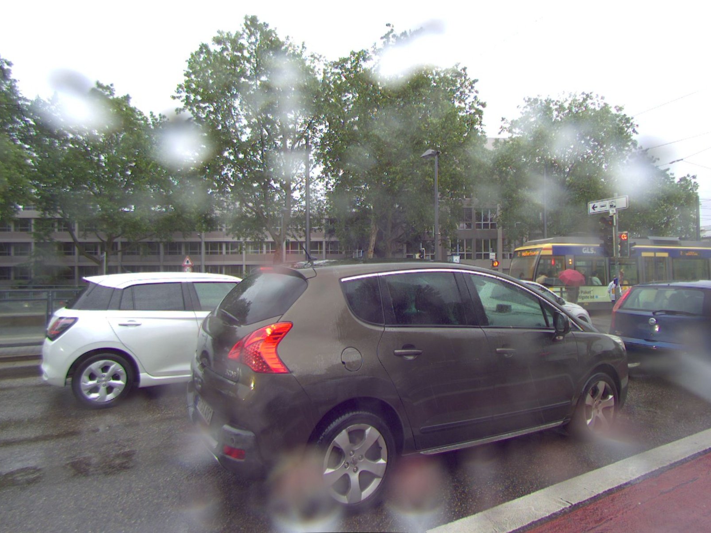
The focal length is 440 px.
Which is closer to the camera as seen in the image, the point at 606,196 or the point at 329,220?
the point at 606,196

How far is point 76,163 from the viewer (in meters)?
42.6

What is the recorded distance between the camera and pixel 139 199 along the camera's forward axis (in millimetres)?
46351

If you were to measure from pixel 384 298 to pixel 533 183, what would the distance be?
45.7 m

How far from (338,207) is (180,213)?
2016cm

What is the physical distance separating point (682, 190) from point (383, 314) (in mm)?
82718

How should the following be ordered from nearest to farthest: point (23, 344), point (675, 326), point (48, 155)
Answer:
point (675, 326), point (23, 344), point (48, 155)

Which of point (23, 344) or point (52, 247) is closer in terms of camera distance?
point (23, 344)

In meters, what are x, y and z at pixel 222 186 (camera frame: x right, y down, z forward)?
(-11.11, -6.44, 36.69)

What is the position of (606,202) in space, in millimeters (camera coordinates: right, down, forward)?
(9229, -2257, 16054)

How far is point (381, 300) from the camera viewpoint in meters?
3.05

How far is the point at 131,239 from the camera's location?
169 feet

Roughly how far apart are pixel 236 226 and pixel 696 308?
116 feet

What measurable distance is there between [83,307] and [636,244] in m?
21.4

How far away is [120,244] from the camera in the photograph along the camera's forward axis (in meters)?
59.6

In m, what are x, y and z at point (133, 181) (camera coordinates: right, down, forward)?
(-22.94, -8.45, 45.35)

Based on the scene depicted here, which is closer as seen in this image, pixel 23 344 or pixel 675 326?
pixel 675 326

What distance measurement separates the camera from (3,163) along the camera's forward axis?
86.4 feet

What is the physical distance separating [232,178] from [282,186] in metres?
4.92

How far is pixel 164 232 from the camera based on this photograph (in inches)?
2013

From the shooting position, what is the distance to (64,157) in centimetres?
4227

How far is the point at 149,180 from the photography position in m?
47.6

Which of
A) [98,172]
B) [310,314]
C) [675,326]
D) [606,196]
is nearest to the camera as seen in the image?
[310,314]
